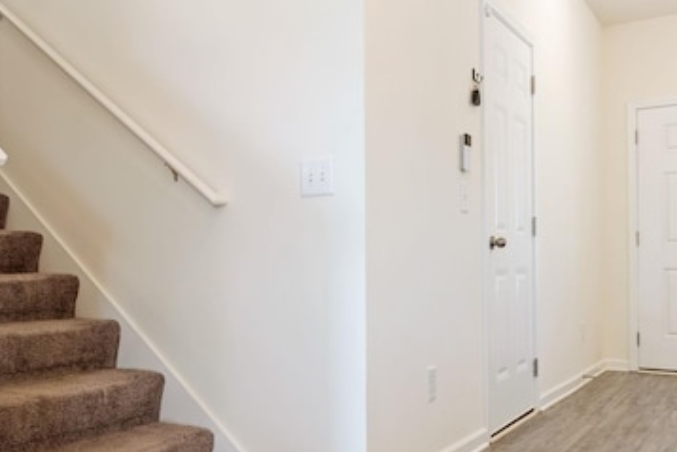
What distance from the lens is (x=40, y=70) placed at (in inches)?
121

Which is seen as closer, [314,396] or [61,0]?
[314,396]

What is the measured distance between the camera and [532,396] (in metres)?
3.88

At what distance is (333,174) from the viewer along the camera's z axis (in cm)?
233

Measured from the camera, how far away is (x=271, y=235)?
2.44m

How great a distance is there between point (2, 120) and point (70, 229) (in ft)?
2.36

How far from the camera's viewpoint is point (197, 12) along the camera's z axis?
8.65 feet

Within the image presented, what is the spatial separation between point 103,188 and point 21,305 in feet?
1.88

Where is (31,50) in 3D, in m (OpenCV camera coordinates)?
(-1.38, -0.79, 3.12)

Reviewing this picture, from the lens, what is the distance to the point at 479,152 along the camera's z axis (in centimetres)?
330

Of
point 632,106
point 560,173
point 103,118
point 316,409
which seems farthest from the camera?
point 632,106

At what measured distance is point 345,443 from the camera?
2.27 metres

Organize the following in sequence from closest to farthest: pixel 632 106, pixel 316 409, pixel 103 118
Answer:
pixel 316 409 → pixel 103 118 → pixel 632 106

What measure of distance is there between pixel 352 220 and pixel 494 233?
51.6 inches

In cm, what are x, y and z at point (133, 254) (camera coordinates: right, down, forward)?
(-81, 11, 275)

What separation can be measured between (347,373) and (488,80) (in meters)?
1.72

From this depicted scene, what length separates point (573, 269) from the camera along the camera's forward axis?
4855mm

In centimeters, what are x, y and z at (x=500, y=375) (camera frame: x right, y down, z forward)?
(74, 70, 342)

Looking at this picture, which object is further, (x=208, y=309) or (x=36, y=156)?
(x=36, y=156)

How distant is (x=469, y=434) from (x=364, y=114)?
148cm

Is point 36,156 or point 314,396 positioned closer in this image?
point 314,396

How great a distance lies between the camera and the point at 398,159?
2.53 metres

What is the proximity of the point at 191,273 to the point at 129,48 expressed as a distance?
95cm
